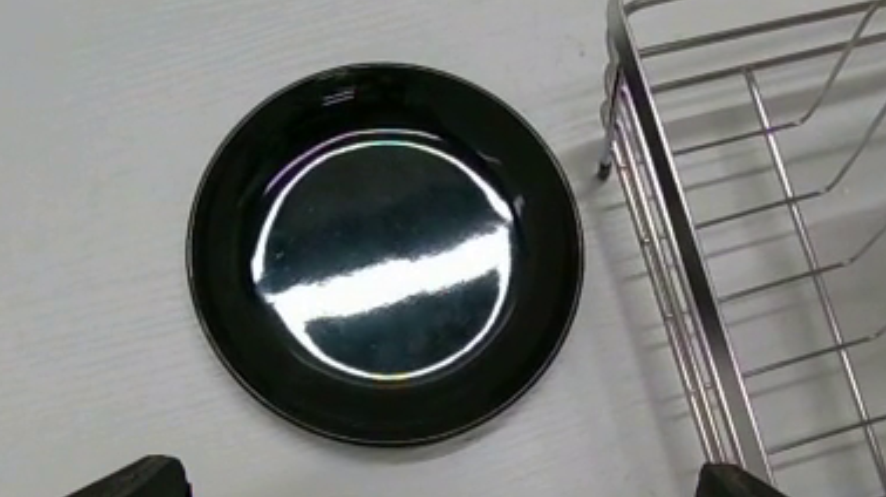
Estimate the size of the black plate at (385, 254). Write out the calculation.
Physical size ≈ 15.0 cm
Edge pixels: (188, 255), (582, 255)
Apparent size = 582 - 188 = 394 px
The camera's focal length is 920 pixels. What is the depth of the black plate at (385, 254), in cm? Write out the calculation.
Depth = focal length × physical size / apparent size = 920 × 15.0 / 394 = 35.0 cm
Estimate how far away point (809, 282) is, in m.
0.384
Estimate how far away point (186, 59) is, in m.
0.373
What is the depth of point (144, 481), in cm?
13.4
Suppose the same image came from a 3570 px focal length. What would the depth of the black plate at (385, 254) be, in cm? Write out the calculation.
Depth = focal length × physical size / apparent size = 3570 × 15.0 / 394 = 135.9 cm
